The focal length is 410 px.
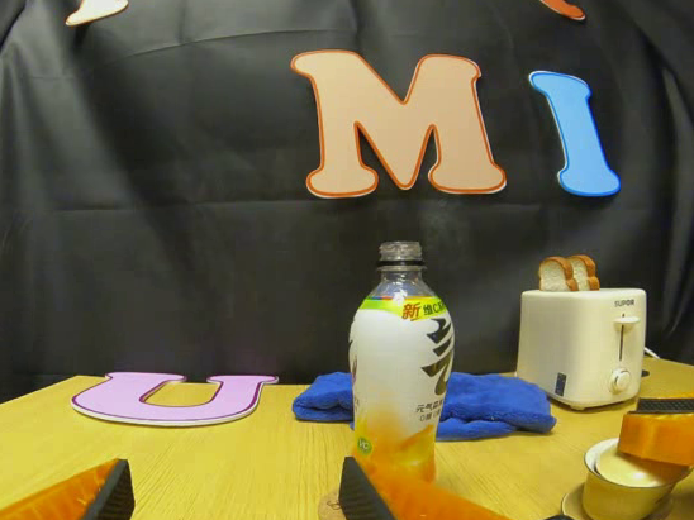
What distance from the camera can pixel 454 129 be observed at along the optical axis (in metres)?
0.75

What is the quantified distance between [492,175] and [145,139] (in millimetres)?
706

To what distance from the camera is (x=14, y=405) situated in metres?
0.42

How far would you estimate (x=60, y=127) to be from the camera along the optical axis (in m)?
0.72

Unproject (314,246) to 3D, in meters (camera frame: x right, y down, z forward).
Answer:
(-0.059, -0.029, 0.746)

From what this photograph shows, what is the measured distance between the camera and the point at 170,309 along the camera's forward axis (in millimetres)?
732

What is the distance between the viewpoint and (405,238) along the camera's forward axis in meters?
0.75

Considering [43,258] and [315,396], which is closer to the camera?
[315,396]

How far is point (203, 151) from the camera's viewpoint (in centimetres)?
74.3

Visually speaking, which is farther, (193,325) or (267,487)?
(193,325)

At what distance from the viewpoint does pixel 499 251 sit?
0.76 m

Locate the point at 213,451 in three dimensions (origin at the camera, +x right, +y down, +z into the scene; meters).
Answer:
(-0.135, 0.236, 0.378)

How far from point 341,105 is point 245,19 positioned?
0.35 meters

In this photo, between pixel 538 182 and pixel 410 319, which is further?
pixel 538 182

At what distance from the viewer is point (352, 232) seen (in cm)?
74.7

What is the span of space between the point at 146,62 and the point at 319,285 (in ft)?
2.25

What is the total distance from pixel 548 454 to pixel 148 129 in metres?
0.92
